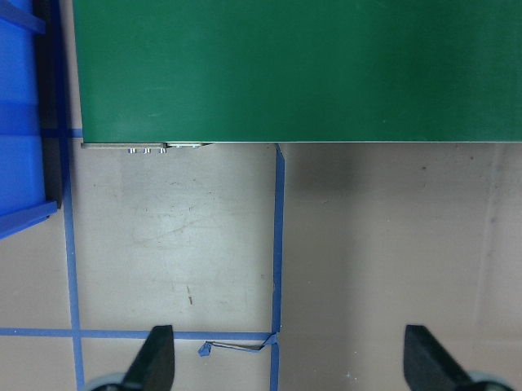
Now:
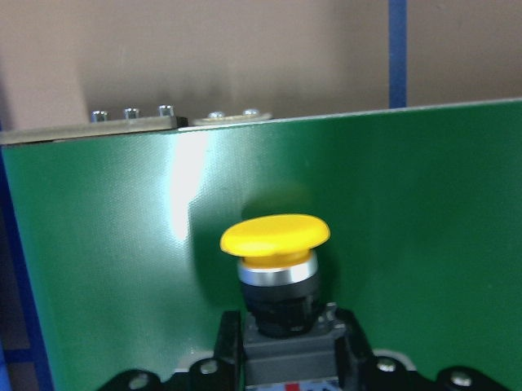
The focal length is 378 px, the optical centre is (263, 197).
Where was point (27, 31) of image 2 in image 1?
out of view
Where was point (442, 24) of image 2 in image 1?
out of view
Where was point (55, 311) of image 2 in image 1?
[87, 60]
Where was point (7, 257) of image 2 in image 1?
[51, 67]
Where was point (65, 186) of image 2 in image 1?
out of view
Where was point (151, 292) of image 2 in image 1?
[138, 53]
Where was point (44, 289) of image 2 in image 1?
[83, 47]
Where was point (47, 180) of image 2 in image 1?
out of view
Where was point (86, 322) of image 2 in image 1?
[102, 68]
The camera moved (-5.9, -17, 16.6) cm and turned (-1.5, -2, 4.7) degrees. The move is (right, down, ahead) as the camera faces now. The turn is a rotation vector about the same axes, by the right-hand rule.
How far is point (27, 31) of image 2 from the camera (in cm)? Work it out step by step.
Match in image 1: out of view, so can't triangulate
Depth by eye: about 21.5 cm
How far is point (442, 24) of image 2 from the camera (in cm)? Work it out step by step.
Match in image 1: out of view, so can't triangulate
Depth by eye: about 21.1 cm
